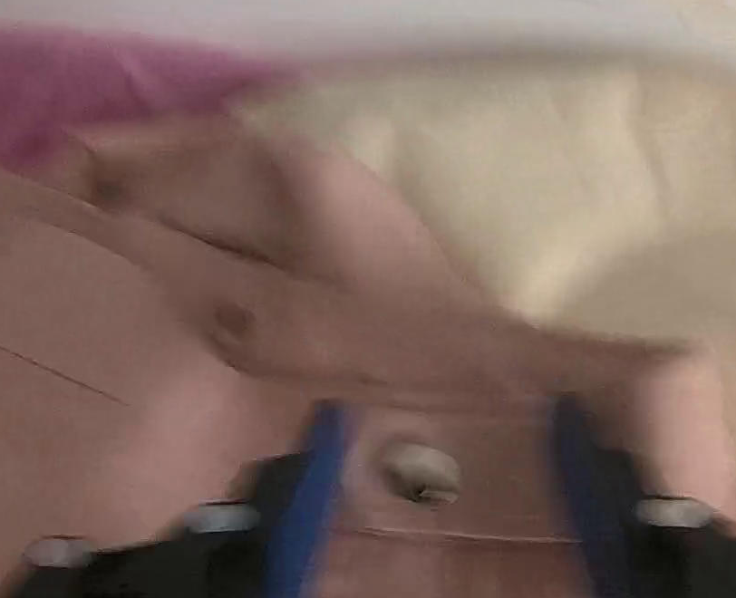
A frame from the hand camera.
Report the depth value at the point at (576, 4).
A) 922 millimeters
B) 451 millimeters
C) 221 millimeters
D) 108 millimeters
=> C
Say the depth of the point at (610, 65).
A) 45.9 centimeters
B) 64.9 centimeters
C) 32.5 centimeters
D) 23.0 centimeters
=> D
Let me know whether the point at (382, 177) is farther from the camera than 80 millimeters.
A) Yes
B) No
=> A
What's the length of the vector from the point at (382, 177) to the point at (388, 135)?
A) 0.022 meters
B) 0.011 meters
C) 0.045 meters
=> A
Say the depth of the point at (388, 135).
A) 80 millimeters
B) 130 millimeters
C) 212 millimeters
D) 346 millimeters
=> C
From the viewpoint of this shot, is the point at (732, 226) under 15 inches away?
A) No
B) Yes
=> B
